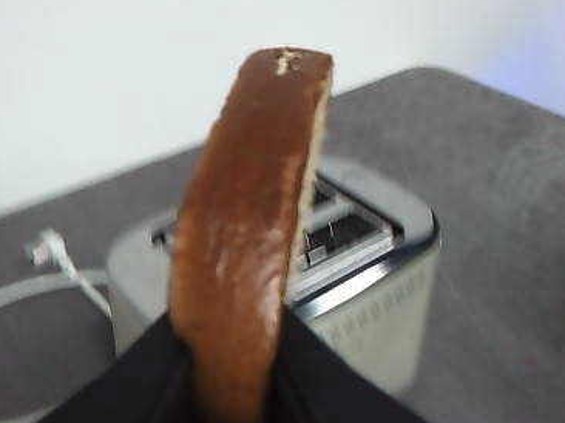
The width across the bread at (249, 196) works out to 17 millimeters.
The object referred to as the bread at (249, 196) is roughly 65 millimeters long.
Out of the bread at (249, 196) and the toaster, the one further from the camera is the toaster.
